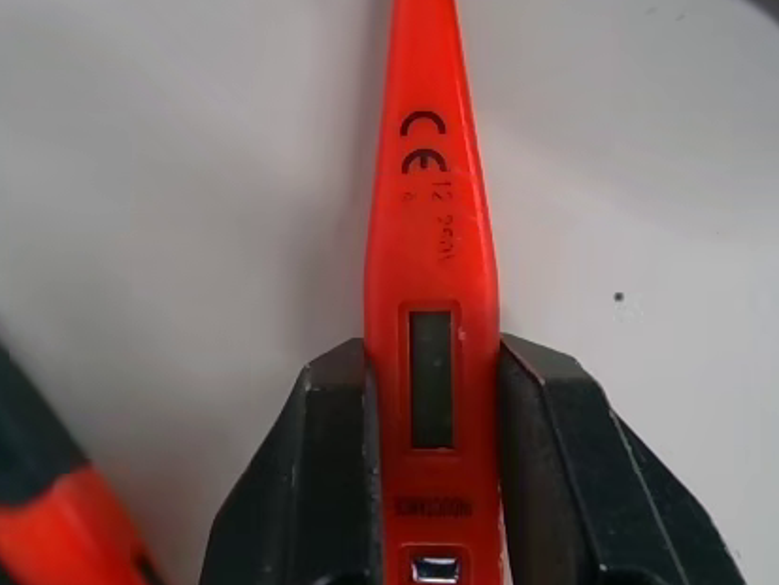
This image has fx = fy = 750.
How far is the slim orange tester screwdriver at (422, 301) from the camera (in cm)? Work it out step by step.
Physical size: about 1.6 cm
Edges: (364, 302), (496, 300)
Size in the image = sqrt((496 - 364)^2 + (302 - 300)^2) = 132 px
Distance from the camera = focal length * physical size / size in the image = 750 * 1.6 / 132 = 9.1 cm
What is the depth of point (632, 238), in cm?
9.9
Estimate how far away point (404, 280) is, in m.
0.090
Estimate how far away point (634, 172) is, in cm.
9.8
